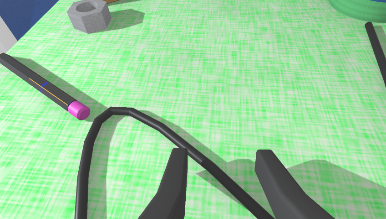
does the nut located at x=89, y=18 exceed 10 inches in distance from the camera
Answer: no
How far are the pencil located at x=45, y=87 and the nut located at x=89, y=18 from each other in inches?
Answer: about 2.7 inches
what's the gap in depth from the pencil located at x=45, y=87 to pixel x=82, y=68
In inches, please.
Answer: about 0.8 inches
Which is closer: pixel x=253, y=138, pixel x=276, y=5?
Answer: pixel x=253, y=138
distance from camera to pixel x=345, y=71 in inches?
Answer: about 5.6 inches
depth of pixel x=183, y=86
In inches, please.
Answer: about 5.4 inches
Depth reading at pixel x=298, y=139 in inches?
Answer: about 4.4 inches
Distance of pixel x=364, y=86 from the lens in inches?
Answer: about 5.3 inches
